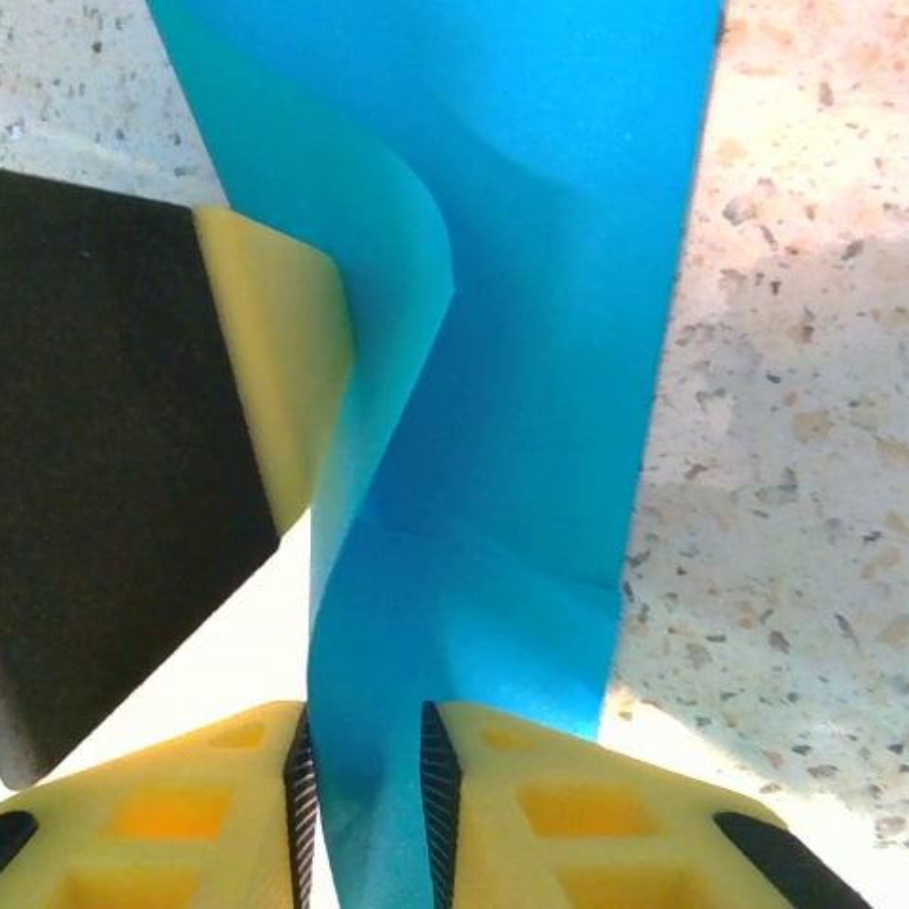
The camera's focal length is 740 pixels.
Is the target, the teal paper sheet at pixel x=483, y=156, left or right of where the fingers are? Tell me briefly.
For the teal paper sheet at pixel x=483, y=156, it's right.

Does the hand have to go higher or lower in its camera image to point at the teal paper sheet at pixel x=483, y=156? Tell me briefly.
Shift up, then it points at the teal paper sheet at pixel x=483, y=156.

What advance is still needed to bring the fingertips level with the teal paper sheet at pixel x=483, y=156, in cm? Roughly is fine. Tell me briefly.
Estimated 4 centimetres.

